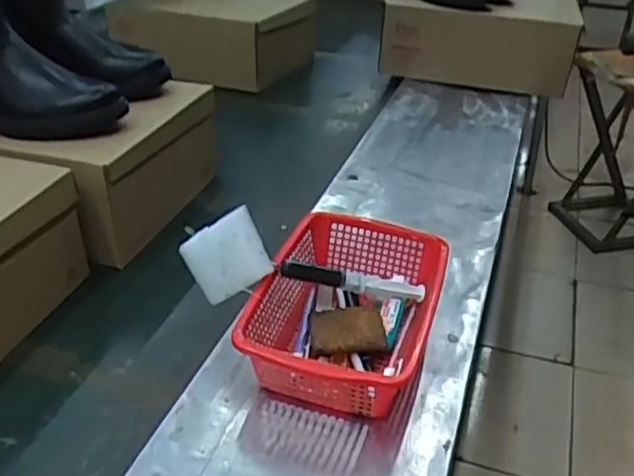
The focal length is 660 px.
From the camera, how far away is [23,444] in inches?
21.39

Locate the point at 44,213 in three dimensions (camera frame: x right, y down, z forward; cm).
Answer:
(-26.8, -2.4, 65.3)

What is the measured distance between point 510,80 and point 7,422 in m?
0.954

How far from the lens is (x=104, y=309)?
0.709 metres

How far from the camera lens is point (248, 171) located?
1.232 m

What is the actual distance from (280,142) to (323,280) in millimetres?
608

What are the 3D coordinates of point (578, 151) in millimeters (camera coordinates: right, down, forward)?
(1010, -334, 2567)

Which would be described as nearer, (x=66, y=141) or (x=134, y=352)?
(x=134, y=352)

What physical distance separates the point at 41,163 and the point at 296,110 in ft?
1.744

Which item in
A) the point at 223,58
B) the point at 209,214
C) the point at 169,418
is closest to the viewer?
the point at 169,418

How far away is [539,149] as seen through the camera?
2349 mm

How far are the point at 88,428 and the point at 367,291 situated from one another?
10.84 inches

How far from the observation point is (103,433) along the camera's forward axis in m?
0.556

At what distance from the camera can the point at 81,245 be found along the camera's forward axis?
0.707m

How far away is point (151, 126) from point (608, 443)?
1.277m

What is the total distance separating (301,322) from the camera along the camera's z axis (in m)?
0.634

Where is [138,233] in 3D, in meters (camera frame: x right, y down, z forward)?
(-0.200, -0.005, 0.748)

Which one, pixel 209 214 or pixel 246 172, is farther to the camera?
pixel 246 172

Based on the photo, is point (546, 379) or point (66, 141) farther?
point (546, 379)

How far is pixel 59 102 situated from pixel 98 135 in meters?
0.054

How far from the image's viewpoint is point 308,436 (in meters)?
0.535

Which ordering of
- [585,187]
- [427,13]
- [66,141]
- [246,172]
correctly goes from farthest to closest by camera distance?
[585,187] → [246,172] → [427,13] → [66,141]

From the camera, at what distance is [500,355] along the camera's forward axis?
1.744m
